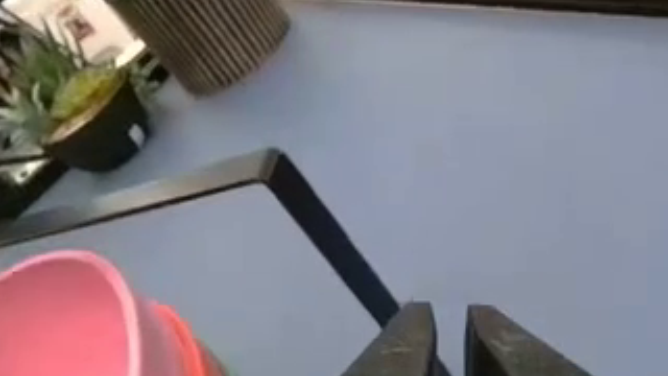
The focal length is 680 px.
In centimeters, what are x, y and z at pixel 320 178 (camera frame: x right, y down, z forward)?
(-0.8, -0.6, 47.4)

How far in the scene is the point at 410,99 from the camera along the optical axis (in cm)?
48.6

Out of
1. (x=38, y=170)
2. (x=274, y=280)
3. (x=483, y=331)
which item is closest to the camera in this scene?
(x=483, y=331)

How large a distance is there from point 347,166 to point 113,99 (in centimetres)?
26.8

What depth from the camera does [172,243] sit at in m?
0.521

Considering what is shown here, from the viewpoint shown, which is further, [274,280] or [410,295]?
[274,280]

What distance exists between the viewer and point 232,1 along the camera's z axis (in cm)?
63.1

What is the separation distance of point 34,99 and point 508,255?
48.2cm

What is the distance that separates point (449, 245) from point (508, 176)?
0.053 m

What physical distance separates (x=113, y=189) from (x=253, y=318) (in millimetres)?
293

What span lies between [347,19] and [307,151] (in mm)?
186

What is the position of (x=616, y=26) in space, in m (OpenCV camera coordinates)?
(0.180, -0.103, 0.421)

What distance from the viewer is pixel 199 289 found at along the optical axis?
0.459m

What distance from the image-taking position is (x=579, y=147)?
14.24 inches

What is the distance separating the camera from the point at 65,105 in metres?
0.625

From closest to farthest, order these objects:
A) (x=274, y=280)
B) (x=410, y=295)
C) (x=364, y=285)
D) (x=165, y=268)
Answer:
(x=364, y=285) → (x=410, y=295) → (x=274, y=280) → (x=165, y=268)

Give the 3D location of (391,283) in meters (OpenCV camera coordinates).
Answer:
(0.032, 0.052, 0.366)

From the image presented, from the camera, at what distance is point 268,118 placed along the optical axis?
0.585 m

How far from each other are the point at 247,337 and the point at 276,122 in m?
0.224

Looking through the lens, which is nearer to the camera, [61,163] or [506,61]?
[506,61]

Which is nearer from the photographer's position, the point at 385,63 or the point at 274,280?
the point at 274,280

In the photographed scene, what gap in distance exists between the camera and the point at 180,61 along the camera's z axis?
0.660m

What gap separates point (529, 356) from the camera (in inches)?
3.20
